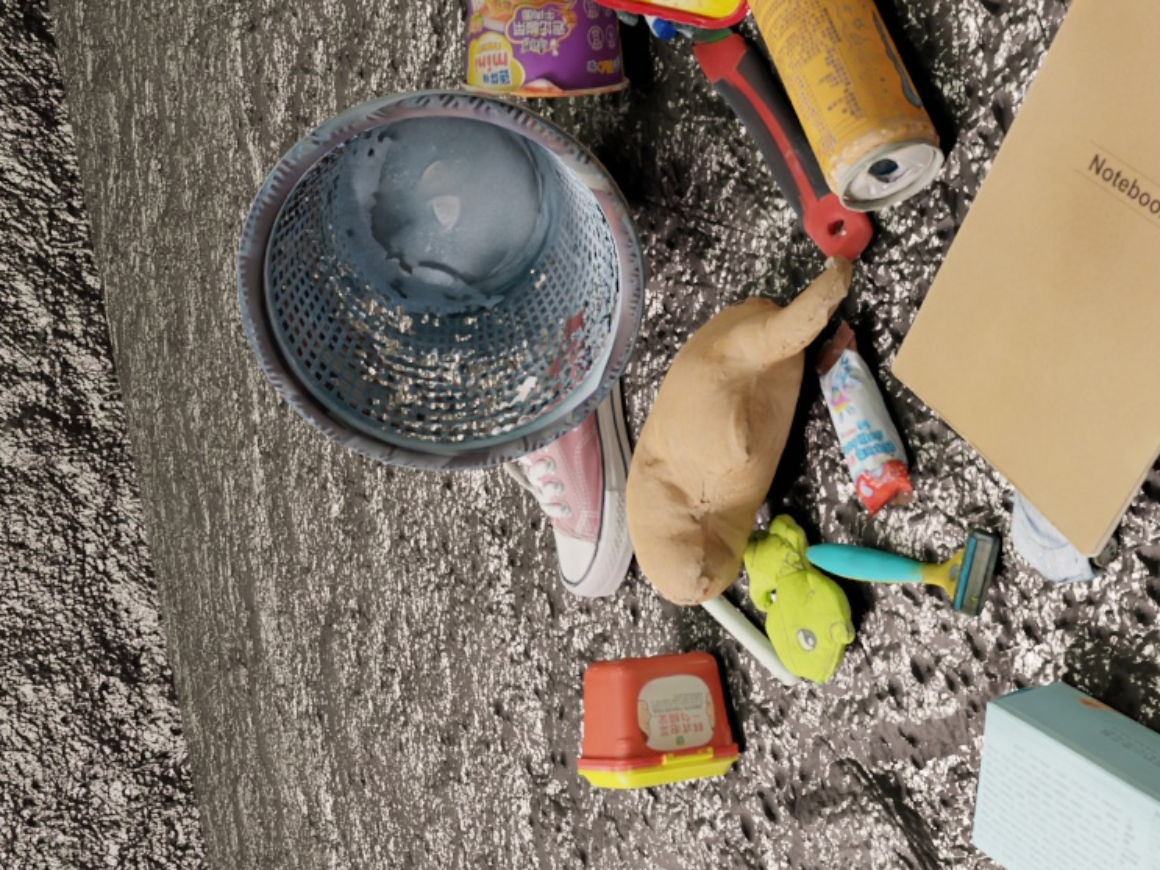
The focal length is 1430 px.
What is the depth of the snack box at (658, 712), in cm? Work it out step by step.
Edge pixels: (579, 750), (739, 750)
Real size across the line of sight ≈ 10.3 cm
Size in pixels = 739 − 579 = 160 px
Depth = focal length × real size / size in pixels = 1430 × 10.3 / 160 = 92.1 cm
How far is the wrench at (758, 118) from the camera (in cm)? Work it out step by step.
Edge pixels: (673, 22), (855, 258)
Real size across the line of sight ≈ 17.0 cm
Size in pixels = √((855 − 673)² + (258 − 22)²) = 298 px
Depth = focal length × real size / size in pixels = 1430 × 17.0 / 298 = 81.6 cm
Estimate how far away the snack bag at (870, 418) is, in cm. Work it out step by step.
Edge pixels: (840, 325), (898, 503)
Real size across the line of sight ≈ 9.9 cm
Size in pixels = √((898 − 840)² + (503 − 325)²) = 187 px
Depth = focal length × real size / size in pixels = 1430 × 9.9 / 187 = 75.7 cm
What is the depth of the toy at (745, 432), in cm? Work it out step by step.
Edge pixels: (831, 258), (696, 604)
Real size across the line of sight ≈ 20.7 cm
Size in pixels = √((831 − 696)² + (604 − 258)²) = 371 px
Depth = focal length × real size / size in pixels = 1430 × 20.7 / 371 = 79.8 cm
